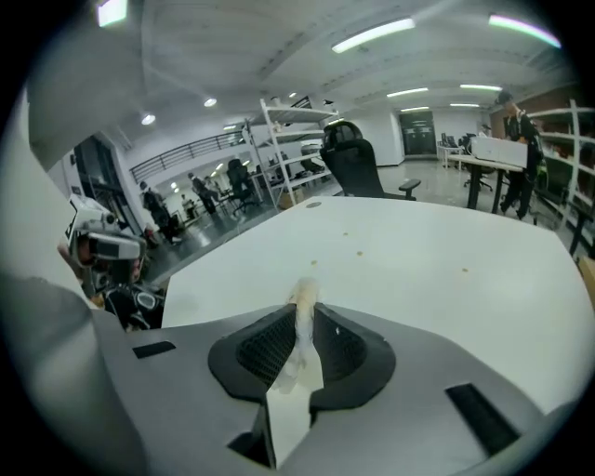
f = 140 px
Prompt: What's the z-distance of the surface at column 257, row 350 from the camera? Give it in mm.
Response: 61 mm.

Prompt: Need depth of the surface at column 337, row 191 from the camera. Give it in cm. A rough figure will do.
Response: 298 cm.

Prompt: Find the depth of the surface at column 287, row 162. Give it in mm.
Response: 1991 mm.

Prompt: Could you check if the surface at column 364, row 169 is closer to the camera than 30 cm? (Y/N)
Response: N.

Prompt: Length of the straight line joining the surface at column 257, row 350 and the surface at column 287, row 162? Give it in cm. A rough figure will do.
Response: 228 cm.

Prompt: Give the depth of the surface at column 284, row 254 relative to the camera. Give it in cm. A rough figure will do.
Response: 28 cm.

